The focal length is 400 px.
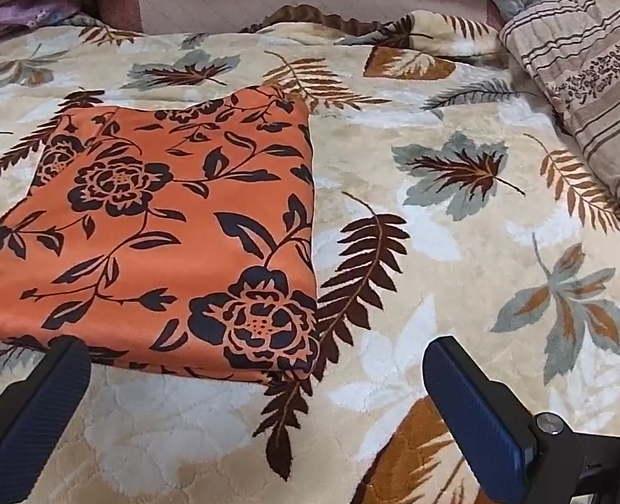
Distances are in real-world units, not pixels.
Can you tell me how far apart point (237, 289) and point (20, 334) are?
0.383 feet

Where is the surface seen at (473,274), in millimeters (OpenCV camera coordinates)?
(113, 17, 261)

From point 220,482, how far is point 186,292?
94mm

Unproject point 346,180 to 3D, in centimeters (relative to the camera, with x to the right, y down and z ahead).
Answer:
(2.9, -5.5, 31.0)

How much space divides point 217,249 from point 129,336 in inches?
2.50

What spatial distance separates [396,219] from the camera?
0.938 ft

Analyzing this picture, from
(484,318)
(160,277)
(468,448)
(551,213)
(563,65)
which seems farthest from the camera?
(563,65)

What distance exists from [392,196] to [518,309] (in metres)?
0.128

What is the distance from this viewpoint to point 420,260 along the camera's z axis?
0.264 m

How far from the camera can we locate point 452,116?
39.1 cm

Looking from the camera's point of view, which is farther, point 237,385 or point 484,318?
point 484,318

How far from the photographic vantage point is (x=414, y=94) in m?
0.449

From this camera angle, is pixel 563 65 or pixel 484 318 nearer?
pixel 484 318

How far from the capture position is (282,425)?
18.4cm

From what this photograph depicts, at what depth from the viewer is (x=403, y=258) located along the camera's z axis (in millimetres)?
264

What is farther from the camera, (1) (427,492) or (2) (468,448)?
(1) (427,492)

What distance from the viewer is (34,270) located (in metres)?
0.180

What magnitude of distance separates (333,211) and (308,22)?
40.8cm

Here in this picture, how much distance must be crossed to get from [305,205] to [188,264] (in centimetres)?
7.6

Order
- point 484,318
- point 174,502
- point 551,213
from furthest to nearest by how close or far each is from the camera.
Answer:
point 551,213, point 484,318, point 174,502

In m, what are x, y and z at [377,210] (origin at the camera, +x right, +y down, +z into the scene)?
(0.050, -0.030, 0.291)

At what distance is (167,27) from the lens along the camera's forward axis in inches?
21.33

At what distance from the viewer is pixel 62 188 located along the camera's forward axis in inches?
8.68
